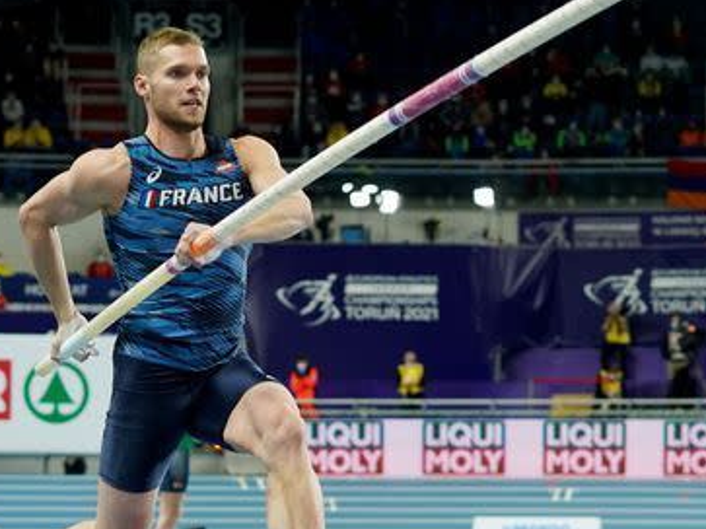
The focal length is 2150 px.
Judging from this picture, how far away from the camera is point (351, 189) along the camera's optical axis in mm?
29697

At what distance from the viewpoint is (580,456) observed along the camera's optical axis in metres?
25.5

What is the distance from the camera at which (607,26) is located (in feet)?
116

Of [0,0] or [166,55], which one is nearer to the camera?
[166,55]

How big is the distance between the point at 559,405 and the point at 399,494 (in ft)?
13.0

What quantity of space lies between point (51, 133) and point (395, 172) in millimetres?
5877

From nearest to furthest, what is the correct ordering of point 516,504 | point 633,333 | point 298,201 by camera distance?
point 298,201, point 516,504, point 633,333

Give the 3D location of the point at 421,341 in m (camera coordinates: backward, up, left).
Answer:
(-29.06, -1.04, -0.92)

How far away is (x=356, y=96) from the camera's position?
33.7 metres

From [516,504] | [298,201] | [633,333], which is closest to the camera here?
[298,201]

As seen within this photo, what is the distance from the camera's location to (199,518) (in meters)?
22.5

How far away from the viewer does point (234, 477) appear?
25525 mm

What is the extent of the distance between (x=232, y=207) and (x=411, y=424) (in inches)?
766

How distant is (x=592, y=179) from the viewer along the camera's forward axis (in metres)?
30.3

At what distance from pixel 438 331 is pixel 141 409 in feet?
74.0

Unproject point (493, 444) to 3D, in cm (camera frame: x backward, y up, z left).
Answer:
(-2581, -216, -168)

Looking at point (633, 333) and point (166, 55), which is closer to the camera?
point (166, 55)

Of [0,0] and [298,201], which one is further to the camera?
[0,0]

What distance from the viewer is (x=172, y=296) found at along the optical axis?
256 inches

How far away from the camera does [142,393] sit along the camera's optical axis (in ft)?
21.4

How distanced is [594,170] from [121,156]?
24039mm

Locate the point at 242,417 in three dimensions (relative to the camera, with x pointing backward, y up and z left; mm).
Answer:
(-6295, -447, 324)

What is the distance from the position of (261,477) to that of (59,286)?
1926 centimetres
